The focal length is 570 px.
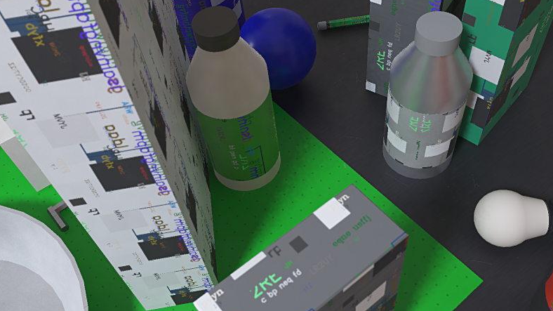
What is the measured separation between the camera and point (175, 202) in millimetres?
312

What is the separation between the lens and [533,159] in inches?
18.49

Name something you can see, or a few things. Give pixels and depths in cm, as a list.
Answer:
- bulb (525,217): 39.7 cm
- bottle (427,98): 39.2 cm
- ball (281,45): 48.3 cm

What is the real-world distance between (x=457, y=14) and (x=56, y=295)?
1.288 feet

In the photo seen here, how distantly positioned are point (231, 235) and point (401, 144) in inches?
6.01

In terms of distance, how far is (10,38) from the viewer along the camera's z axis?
21.1cm

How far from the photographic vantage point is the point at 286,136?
50.5 centimetres

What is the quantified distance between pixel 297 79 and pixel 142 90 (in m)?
0.253

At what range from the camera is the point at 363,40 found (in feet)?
1.877

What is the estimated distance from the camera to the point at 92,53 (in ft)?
0.728

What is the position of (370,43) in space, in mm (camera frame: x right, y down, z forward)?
(81, -96, 484)

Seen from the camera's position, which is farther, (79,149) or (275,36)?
(275,36)

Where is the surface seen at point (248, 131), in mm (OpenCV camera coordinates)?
(-20, -17, 415)

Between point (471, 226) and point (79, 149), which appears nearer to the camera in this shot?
point (79, 149)

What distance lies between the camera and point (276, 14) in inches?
19.40

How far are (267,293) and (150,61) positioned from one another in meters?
0.143

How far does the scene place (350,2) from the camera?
23.96 inches
